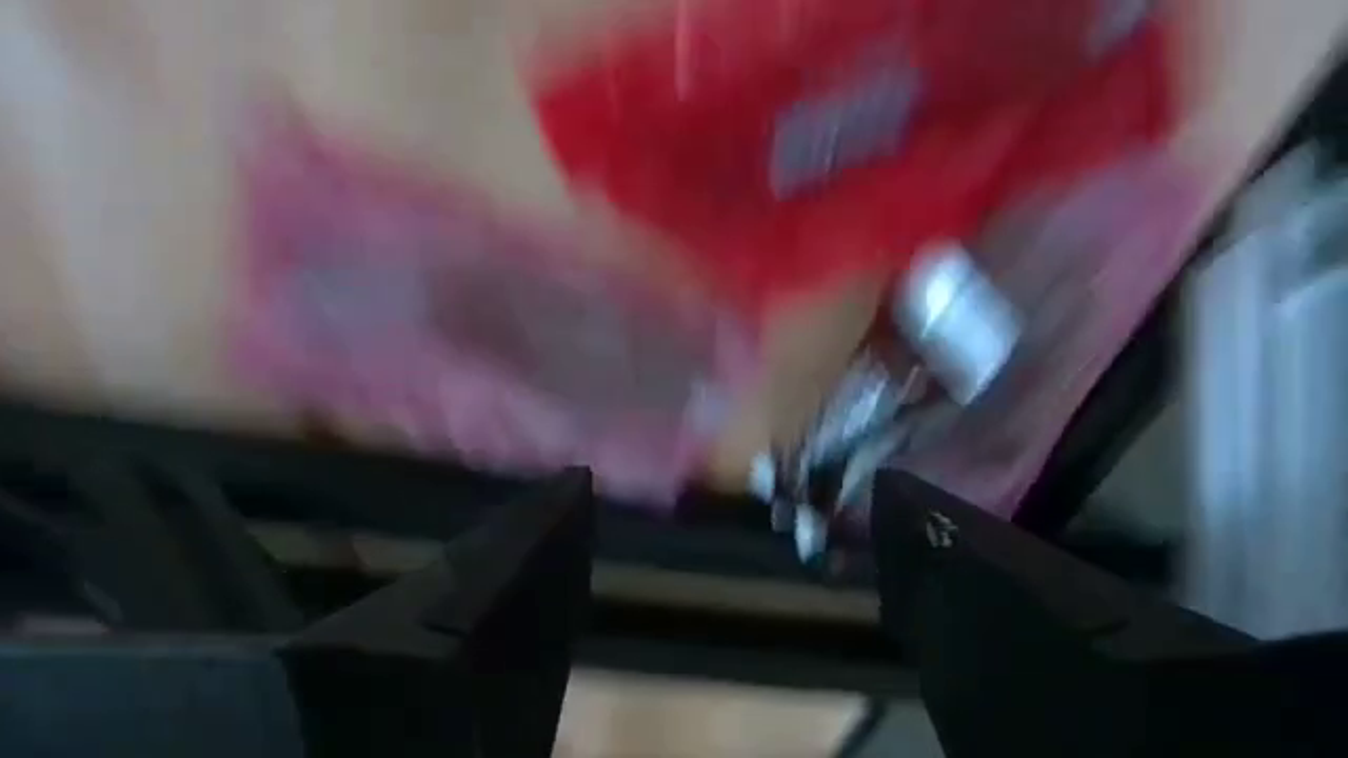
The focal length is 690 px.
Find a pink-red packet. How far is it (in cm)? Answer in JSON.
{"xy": [432, 325], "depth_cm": 16.0}
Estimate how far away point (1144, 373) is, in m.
0.17
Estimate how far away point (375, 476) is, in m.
0.18
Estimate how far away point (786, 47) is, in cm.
12.5
